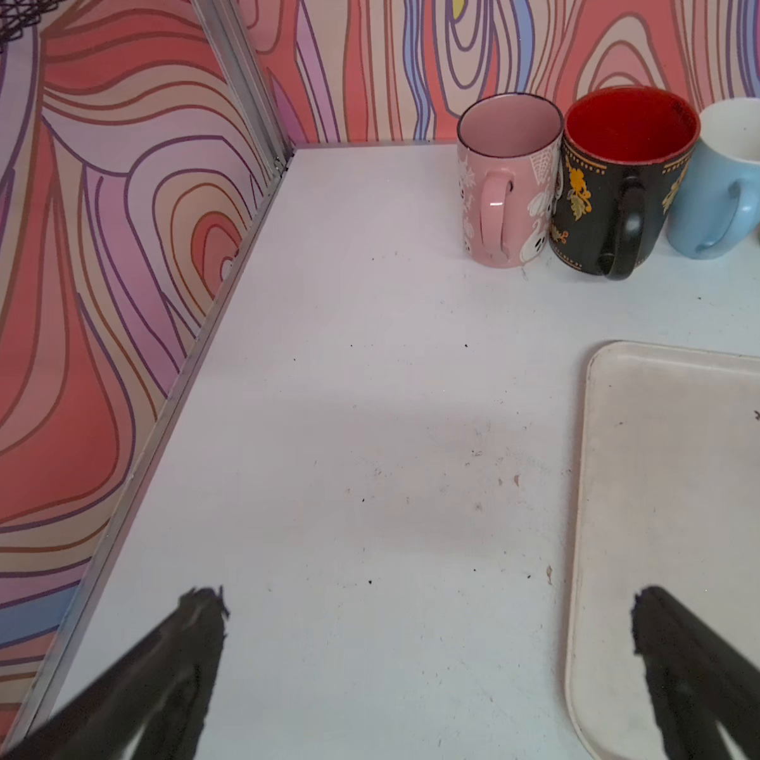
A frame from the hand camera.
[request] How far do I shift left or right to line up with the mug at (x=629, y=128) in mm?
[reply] Right 185 millimeters
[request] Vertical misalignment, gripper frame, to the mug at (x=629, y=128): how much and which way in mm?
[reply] Up 100 millimeters
